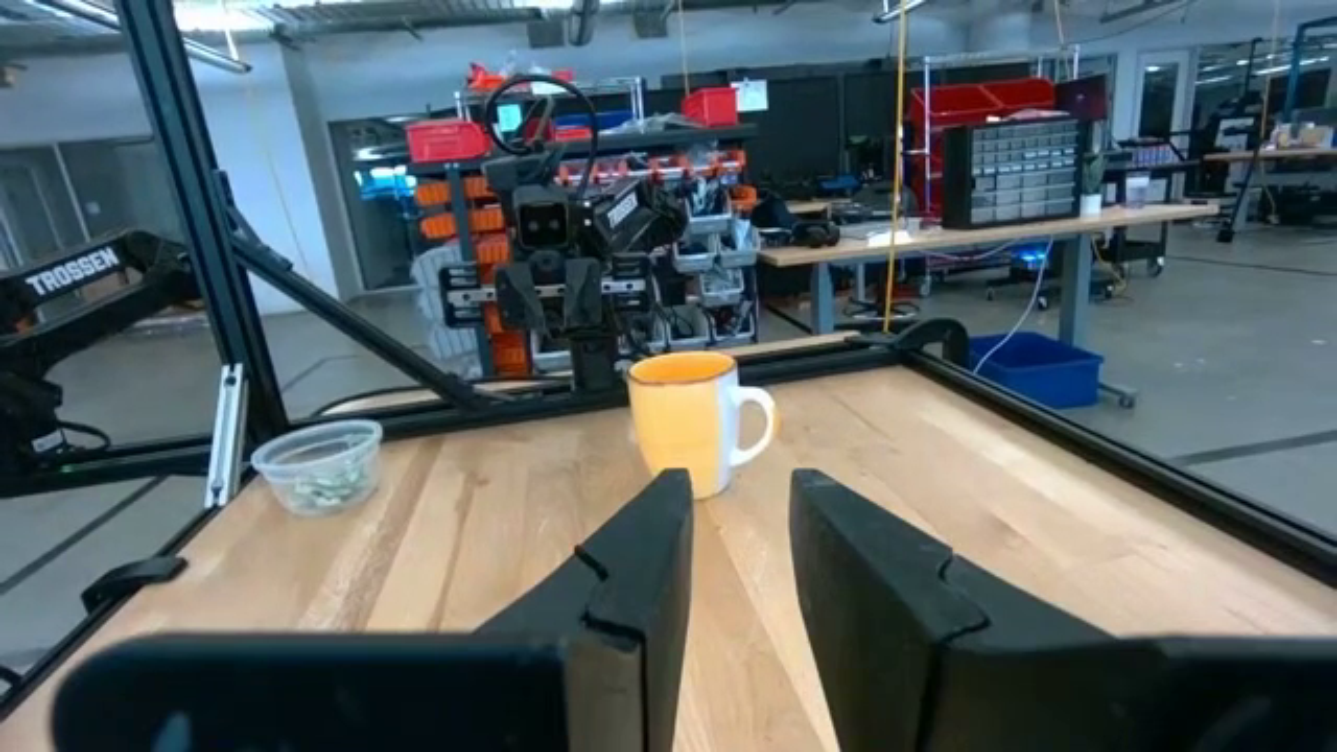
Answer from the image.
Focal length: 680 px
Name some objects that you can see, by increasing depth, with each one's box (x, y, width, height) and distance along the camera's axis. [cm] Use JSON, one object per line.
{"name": "yellow mug", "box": [629, 351, 148, 148], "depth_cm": 49.9}
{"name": "wooden workbench", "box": [0, 368, 1337, 384], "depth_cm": 53.3}
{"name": "clear plastic bowl", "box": [251, 420, 131, 96], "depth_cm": 57.0}
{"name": "red plastic bin", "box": [683, 88, 57, 39], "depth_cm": 248.8}
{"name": "red plastic bin", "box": [405, 119, 84, 44], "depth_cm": 252.9}
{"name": "green potted plant", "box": [1080, 152, 27, 65], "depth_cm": 272.2}
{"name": "blue plastic bin", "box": [969, 332, 134, 77], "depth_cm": 275.1}
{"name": "wooden workbench", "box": [760, 203, 458, 144], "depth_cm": 293.7}

